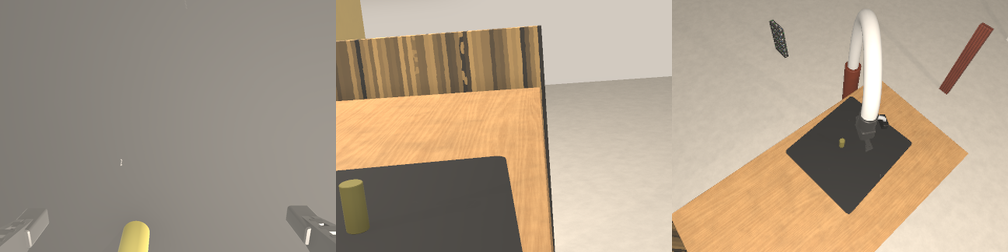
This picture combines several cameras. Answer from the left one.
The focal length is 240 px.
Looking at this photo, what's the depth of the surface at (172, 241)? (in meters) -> Roughly 0.213 m
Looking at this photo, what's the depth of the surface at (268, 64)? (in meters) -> Roughly 0.175 m
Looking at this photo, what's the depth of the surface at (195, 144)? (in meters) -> Roughly 0.190 m
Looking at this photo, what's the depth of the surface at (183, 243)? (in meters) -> Roughly 0.214 m
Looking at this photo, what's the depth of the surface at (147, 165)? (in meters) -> Roughly 0.194 m
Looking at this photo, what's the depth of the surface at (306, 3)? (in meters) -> Roughly 0.165 m
